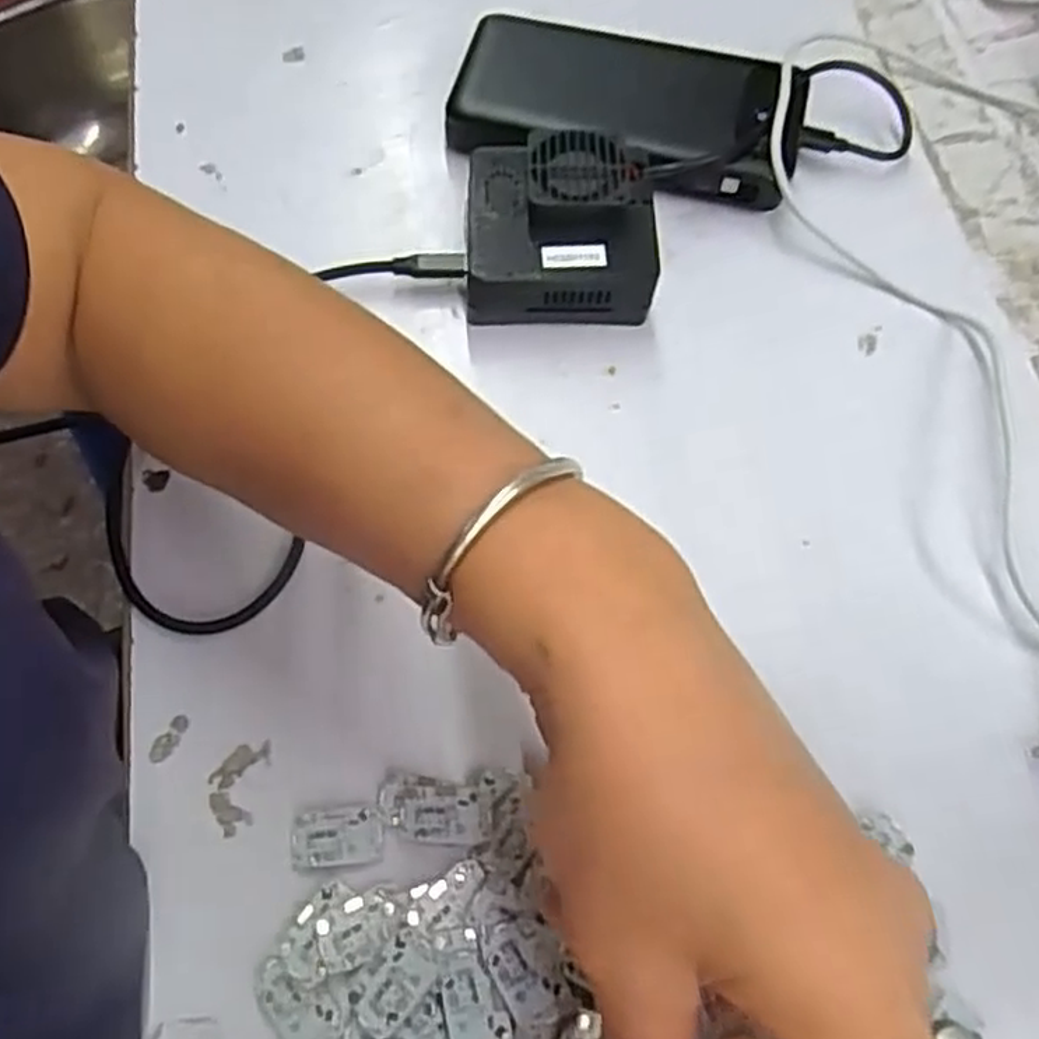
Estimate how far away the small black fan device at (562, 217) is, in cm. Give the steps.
Edges: (465, 228), (656, 228)
True size ≈ 8.1 cm
Size in pixels = 656 - 465 = 191 px
Focal length ≈ 940 px
Depth = focal length * true size / size in pixels = 940 * 8.1 / 191 = 39.9 cm
